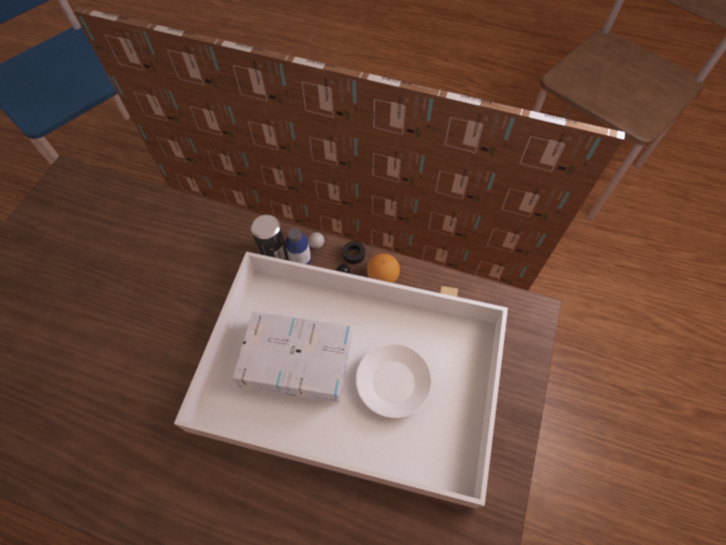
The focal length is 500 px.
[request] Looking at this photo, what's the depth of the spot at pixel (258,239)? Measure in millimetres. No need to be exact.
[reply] 1127
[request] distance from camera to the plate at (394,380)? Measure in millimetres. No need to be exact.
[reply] 1073
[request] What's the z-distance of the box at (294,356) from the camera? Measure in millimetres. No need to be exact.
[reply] 1042
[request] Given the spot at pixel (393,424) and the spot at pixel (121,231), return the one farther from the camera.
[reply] spot at pixel (121,231)
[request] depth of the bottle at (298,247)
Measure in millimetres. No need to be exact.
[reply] 1141
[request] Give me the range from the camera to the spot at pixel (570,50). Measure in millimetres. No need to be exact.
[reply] 2540
